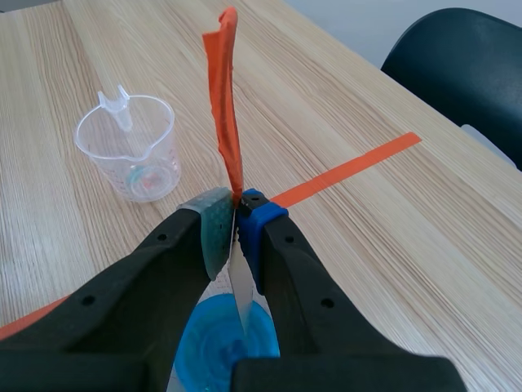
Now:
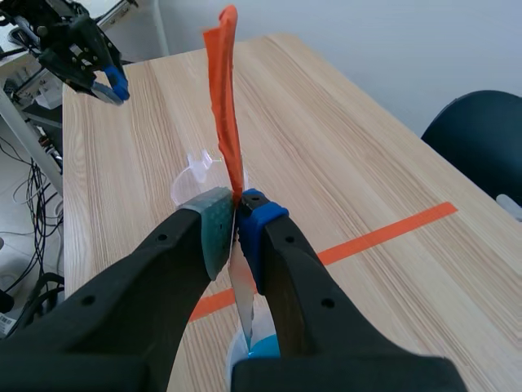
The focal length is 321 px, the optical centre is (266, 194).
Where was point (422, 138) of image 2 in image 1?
[382, 69]
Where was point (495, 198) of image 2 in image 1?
[460, 126]
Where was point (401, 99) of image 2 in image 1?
[357, 39]
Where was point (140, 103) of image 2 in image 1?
[52, 48]
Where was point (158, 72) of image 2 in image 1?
[73, 11]
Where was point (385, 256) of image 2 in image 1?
[345, 194]
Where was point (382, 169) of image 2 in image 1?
[337, 103]
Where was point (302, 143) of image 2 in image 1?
[246, 81]
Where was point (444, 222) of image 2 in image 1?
[407, 153]
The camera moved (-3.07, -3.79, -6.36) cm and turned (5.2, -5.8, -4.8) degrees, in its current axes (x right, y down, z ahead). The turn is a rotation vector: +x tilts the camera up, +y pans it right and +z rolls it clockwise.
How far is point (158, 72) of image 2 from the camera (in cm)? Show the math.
In image 1: (73, 11)
Lens distortion: small
With the camera's turn undone = (73, 11) rotated by (-5.2, 5.8, 4.8) degrees = (135, 43)
Parallax in y = 43 - 72 = -29 px
Pixels from centre = 43 - 194 = -151 px
Depth = (focal length * move down - pixels from centre * move ahead) / parallax = (321 * (-3.79) - (-151) * (-6.36)) / (-29) = (-1216.59 - 960.36) / (-29) = -2176.95 / (-29) = 75.1 cm
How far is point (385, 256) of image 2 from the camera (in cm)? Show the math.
In image 1: (345, 194)
Lens distortion: small
With the camera's turn undone = (345, 194) rotated by (-5.2, 5.8, 4.8) degrees = (379, 232)
Parallax in y = 232 - 256 = -24 px
Pixels from centre = 232 - 194 = 38 px
Depth = (focal length * move down - pixels from centre * move ahead) / parallax = (321 * (-3.79) - 38 * (-6.36)) / (-24) = (-1216.59 - (-241.68)) / (-24) = -974.91 / (-24) = 40.6 cm
